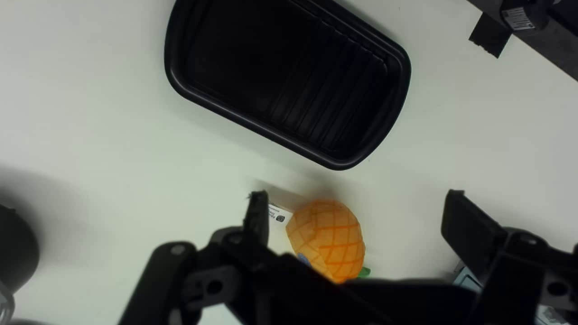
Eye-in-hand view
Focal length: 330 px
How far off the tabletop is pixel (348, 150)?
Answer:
Its height is 1.5 cm.
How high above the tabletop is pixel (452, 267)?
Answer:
Its height is 0.0 cm.
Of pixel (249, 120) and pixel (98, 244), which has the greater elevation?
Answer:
Pixel (249, 120) is higher.
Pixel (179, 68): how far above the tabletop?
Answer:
Its height is 1.7 cm.
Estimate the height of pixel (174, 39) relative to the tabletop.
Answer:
It's 2.0 cm up.
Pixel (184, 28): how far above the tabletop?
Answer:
It's 1.8 cm up.
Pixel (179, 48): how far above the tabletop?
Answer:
It's 1.7 cm up.
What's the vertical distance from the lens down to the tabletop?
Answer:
The camera is at 37.3 cm.
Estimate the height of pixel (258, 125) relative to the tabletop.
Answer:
Its height is 2.1 cm.
